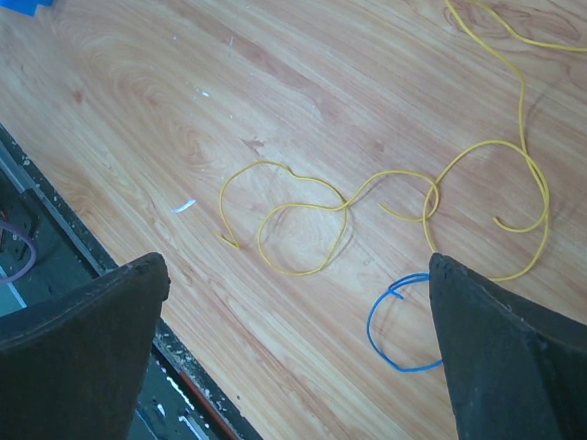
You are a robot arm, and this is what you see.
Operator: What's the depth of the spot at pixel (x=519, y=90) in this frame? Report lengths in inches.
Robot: The depth is 10.0 in.
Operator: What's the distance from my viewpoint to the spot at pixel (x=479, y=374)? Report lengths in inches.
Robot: 3.9 in.
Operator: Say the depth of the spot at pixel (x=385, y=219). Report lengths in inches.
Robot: It's about 12.0 in away.
